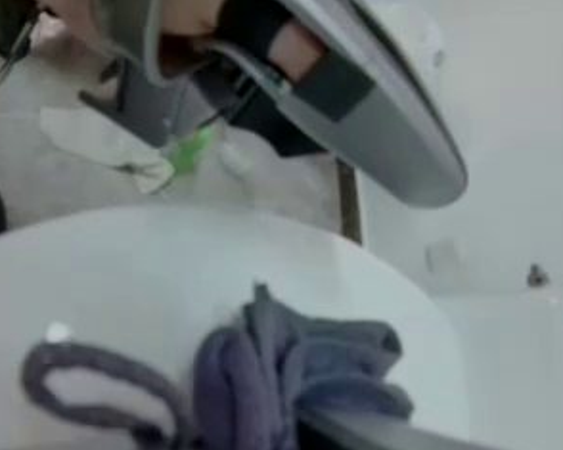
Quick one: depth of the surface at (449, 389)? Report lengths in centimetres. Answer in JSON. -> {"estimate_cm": 24.2}
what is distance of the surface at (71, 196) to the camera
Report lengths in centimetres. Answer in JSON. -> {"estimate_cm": 50.6}
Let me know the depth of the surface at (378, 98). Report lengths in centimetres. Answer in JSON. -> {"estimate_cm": 8.3}
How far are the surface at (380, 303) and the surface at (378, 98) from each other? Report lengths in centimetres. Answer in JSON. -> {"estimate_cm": 17.2}
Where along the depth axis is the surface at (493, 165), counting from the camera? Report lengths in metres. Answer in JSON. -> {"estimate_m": 0.772}
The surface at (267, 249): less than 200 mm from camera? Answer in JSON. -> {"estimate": true}
